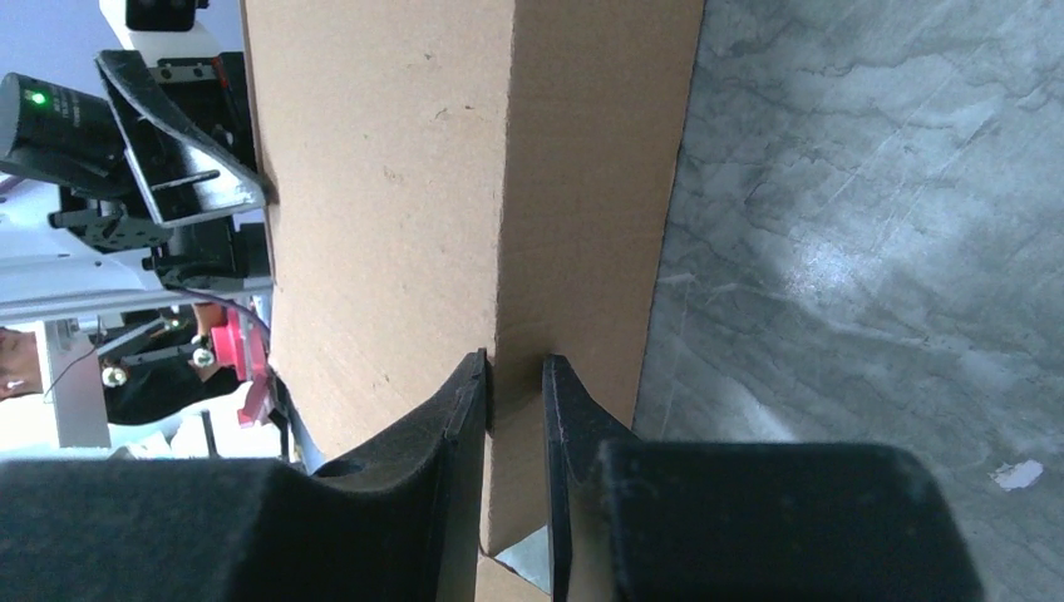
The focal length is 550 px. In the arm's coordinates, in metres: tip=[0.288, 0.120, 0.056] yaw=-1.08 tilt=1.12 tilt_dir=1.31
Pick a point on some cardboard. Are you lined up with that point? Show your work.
Cardboard: pixel (471, 119)
Where the gripper would land if it went straight down: (605, 349)
Gap right in the image ≈ -0.005 m
Gap up in the image ≈ 0.064 m
Image right, in the arm's axes = (cos(yaw), sin(yaw)) = (cos(-1.08), sin(-1.08)) = (0.471, -0.882)
Image up, in the arm's axes = (-sin(yaw), cos(yaw)) = (0.882, 0.471)
Move = gap right × image right + gap up × image up = -0.005 × (0.471, -0.882) + 0.064 × (0.882, 0.471) = (0.054, 0.035) m
Target = tip + move = (0.288, 0.120) + (0.054, 0.035) = (0.342, 0.155) m
Distance to move = √(0.054² + 0.035²) = 0.064 m
Lined up (within 0.02 m)? 0.064 ≥ 0.02, so no
